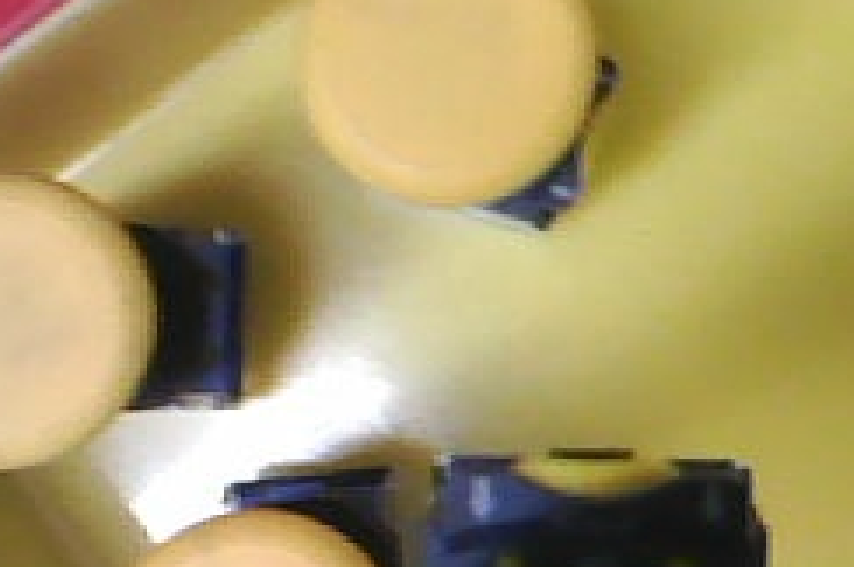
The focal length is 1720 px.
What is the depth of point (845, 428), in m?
0.295
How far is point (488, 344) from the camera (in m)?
0.295
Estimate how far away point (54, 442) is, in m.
0.220
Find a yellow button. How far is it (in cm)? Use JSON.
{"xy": [449, 29], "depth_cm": 21.9}
